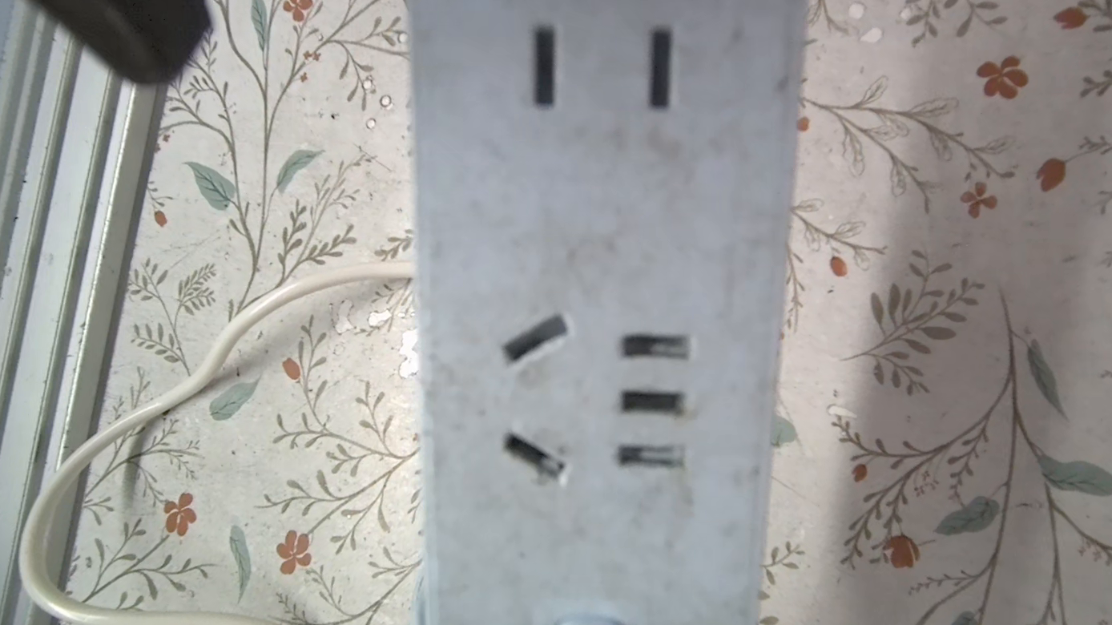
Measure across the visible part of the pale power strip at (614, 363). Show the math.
True size ≈ 4.0 cm
Edges: (422, 363), (776, 363)
Size in the image = 776 − 422 = 354 px
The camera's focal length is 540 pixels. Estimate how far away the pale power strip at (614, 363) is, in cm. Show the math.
Depth = focal length × true size / size in the image = 540 × 4.0 / 354 = 6.1 cm
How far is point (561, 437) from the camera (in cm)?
6.2
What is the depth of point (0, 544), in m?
0.278
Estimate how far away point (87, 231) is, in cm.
28.0
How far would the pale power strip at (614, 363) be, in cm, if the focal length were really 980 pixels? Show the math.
Depth = focal length × true size / size in the image = 980 × 4.0 / 354 = 11.1 cm
